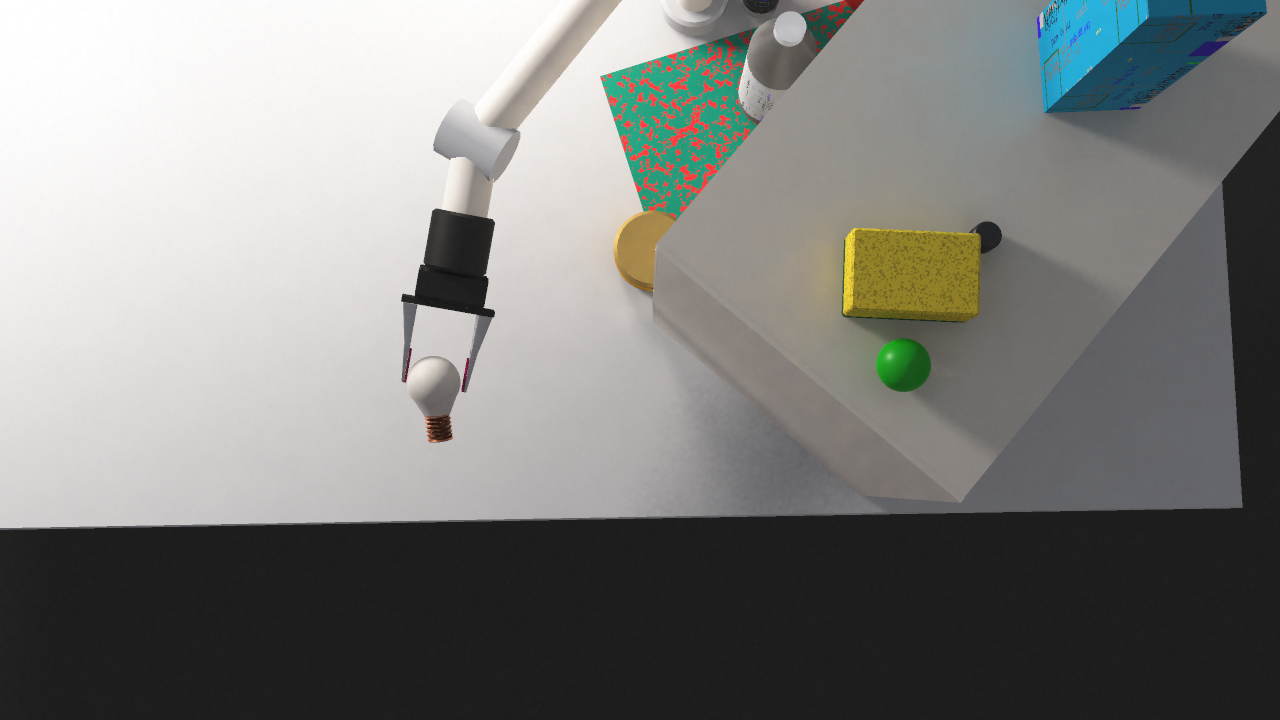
Input: Say whether the point at (790, 27) sits closer to the lens than the box at (1130, 47) does.
[A] No [B] Yes
Output: [A]
Input: Camera distance of the sponge at (911, 275)?
[A] 293 centimeters [B] 91 centimeters [C] 524 centimeters [D] 163 centimeters
Output: [B]
Input: Give me the depth of the bottle at (774, 63).
[A] 69 centimeters [B] 123 centimeters [C] 221 centimeters
Output: [B]
Input: Quick one: depth of the cylinder at (988, 235)?
[A] 93 centimeters [B] 33 centimeters [C] 56 centimeters
Output: [A]
Input: How far does the point at (621, 522) lie from the point of view of this shot?
[A] 133 centimeters [B] 219 centimeters
Output: [B]
